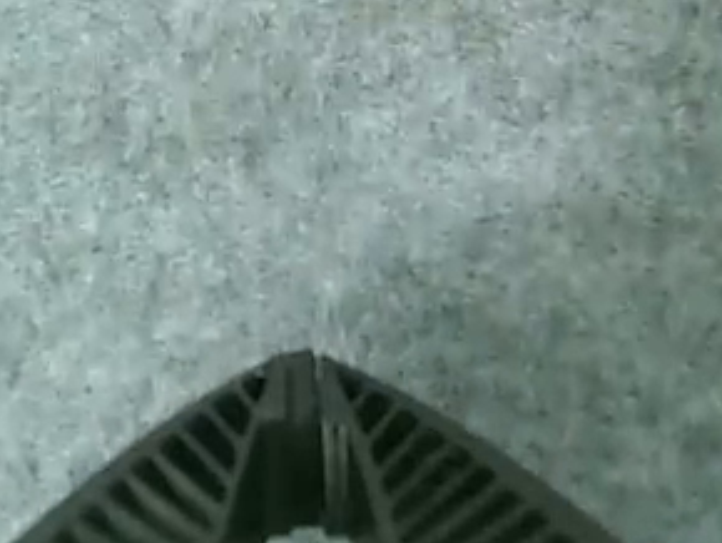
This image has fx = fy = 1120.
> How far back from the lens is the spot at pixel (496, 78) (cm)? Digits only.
17.4
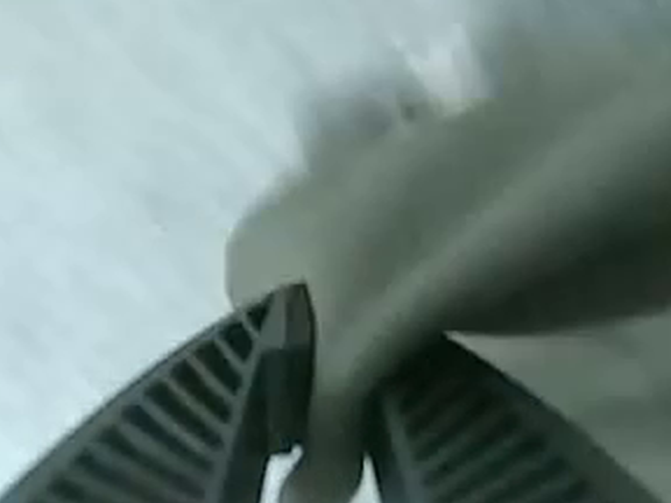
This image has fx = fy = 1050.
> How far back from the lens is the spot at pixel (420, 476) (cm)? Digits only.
10.1
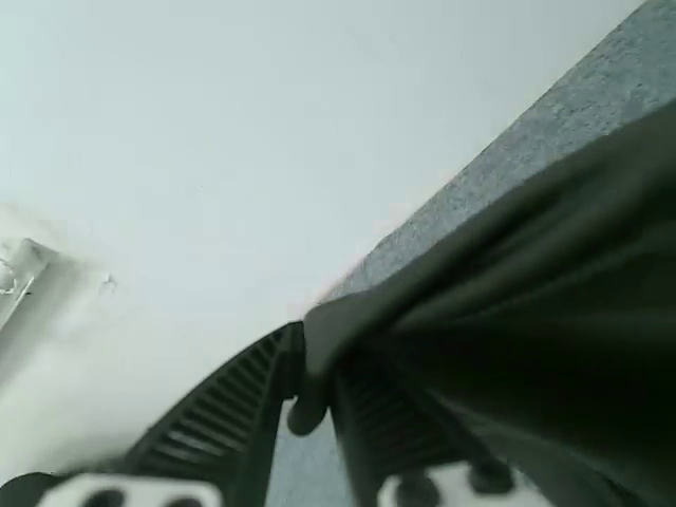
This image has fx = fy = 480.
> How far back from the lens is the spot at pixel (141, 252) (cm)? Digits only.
49.9
